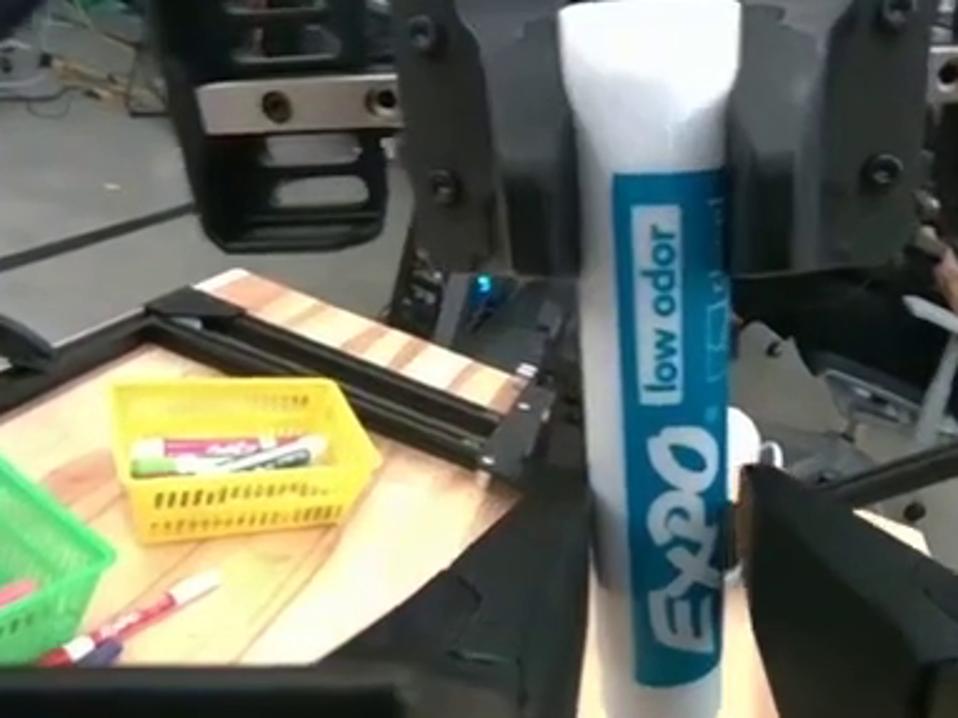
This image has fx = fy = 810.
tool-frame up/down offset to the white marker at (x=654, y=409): 0.018 m up
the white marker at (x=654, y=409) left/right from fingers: 0.004 m to the left
